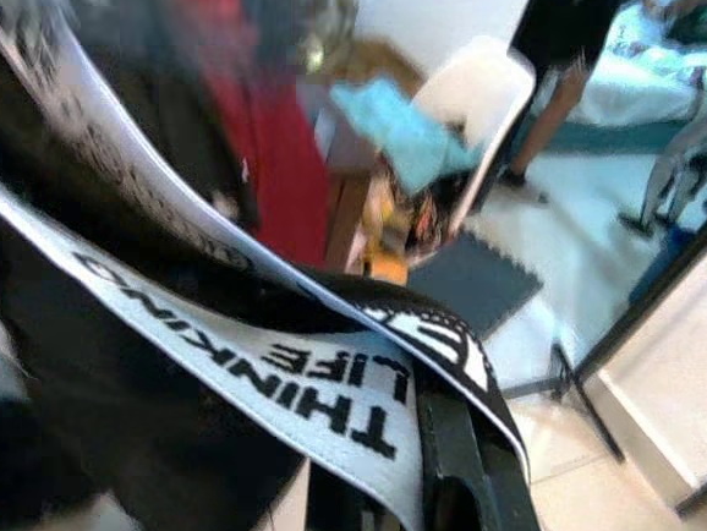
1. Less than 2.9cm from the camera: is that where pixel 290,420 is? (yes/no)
no
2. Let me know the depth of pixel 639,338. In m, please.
1.112m
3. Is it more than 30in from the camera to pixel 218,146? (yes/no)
no
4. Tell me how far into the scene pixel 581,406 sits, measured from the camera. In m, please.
1.210m
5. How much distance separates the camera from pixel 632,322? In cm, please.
110.7cm
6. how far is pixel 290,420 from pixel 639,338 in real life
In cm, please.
123.5cm
